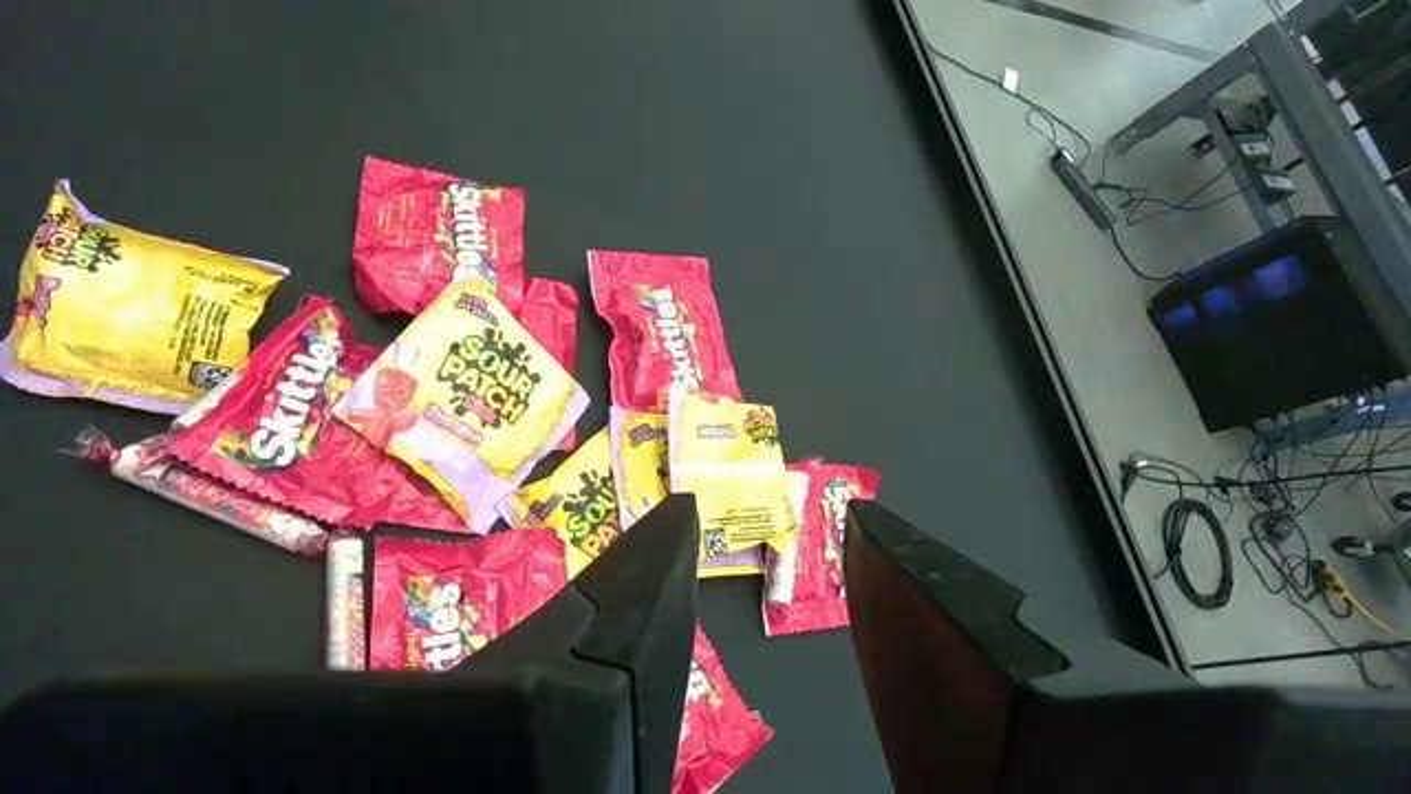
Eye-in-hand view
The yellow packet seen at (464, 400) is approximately 0.07 metres in width.
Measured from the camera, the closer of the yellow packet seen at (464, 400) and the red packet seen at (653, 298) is the yellow packet.
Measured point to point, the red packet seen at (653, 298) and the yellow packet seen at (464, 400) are 0.11 metres apart.
